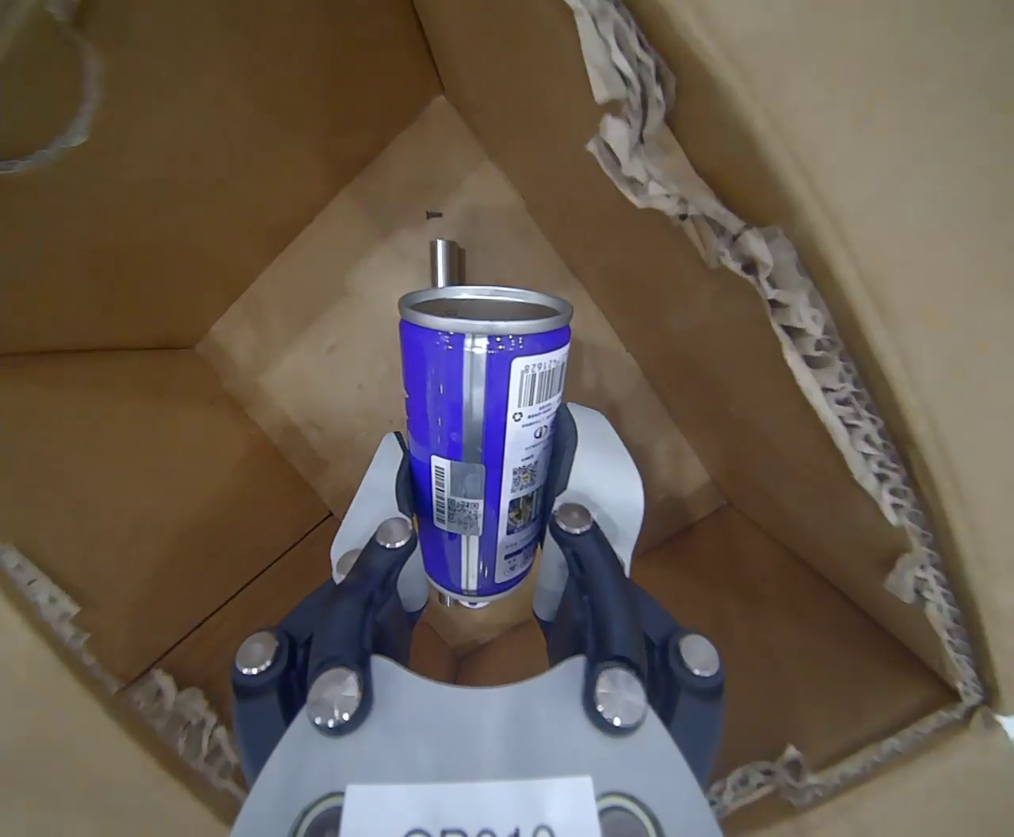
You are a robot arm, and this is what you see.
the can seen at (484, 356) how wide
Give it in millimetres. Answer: about 37 mm
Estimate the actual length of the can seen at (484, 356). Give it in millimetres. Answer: about 89 mm
